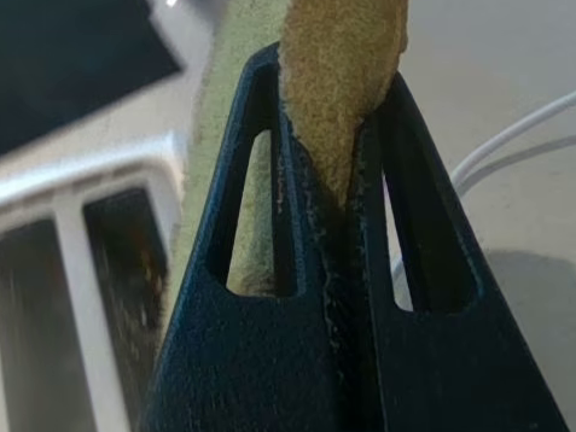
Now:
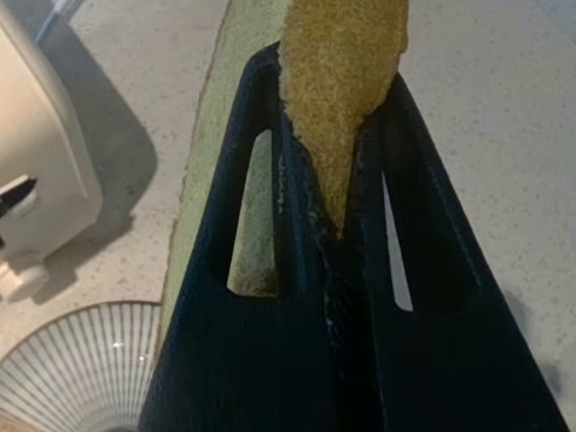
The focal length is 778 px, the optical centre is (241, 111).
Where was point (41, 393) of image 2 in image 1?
out of view
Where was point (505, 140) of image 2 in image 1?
out of view
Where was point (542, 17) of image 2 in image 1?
out of view
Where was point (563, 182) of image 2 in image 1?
out of view
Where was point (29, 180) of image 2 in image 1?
out of view
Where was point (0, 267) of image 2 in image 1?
out of view
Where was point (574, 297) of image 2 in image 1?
out of view
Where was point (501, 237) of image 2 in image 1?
out of view
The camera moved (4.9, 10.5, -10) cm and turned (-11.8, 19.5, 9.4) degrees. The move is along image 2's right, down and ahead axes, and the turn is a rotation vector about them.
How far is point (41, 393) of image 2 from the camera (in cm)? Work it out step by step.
Same point in image 1: out of view, so can't triangulate
Depth ~ 45.2 cm
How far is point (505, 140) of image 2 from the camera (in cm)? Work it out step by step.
Same point in image 1: out of view, so can't triangulate
Depth ~ 56.4 cm
